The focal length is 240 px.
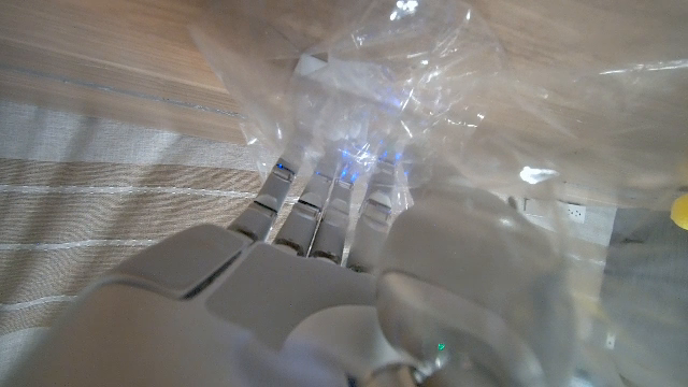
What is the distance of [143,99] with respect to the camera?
225 mm

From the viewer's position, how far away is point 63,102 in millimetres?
263

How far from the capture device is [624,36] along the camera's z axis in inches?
3.51
